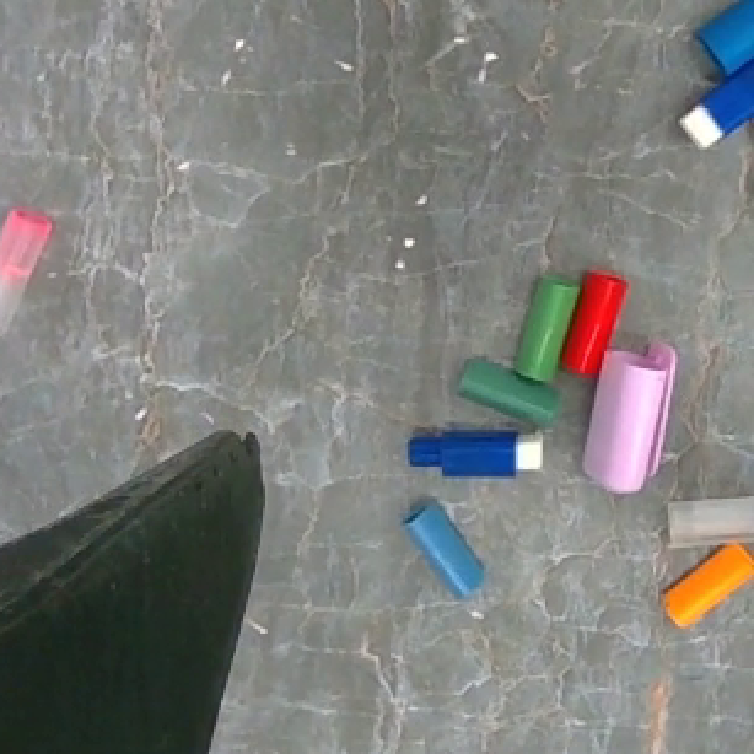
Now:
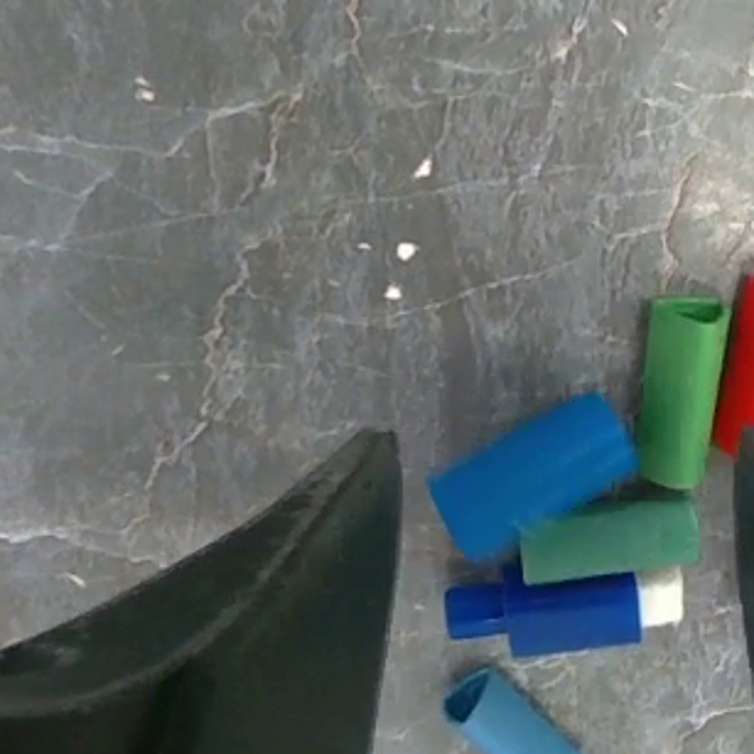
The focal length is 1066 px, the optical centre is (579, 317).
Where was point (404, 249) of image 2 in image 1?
[408, 241]
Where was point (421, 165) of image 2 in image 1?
[421, 198]
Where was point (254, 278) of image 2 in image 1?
[330, 250]
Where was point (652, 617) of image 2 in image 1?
[523, 463]
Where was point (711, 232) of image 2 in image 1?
[569, 246]
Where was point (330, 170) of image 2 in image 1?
[375, 197]
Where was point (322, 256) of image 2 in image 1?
[366, 242]
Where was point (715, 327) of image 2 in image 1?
[565, 289]
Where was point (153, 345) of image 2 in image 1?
[274, 282]
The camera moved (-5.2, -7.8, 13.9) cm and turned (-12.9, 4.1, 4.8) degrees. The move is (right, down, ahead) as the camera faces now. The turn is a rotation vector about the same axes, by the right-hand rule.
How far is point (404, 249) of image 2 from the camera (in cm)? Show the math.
Match in image 1: (408, 241)
Lens distortion: small
With the camera's turn undone = (408, 241) rotated by (12.9, -4.1, -4.8) degrees = (303, 8)
Disparity in y = 8 - 249 = -241 px
Pixels from centre = 8 - 317 = -309 px
Depth = (focal length * move down - pixels from centre * move ahead) / disparity = (1066 * (-7.8) - (-309) * 13.9) / (-241) = (-8314.8 - (-4295.1)) / (-241) = -4019.7 / (-241) = 16.7 cm
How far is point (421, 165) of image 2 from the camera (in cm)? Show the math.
Match in image 1: (421, 198)
Lens distortion: small
With the camera's turn undone = (421, 198) rotated by (12.9, -4.1, -4.8) degrees = (311, -41)
Disparity in y = -41 - 165 = -206 px
Pixels from centre = -41 - 317 = -358 px
Depth = (focal length * move down - pixels from centre * move ahead) / disparity = (1066 * (-7.8) - (-358) * 13.9) / (-206) = (-8314.8 - (-4976.2)) / (-206) = -3338.6 / (-206) = 16.2 cm
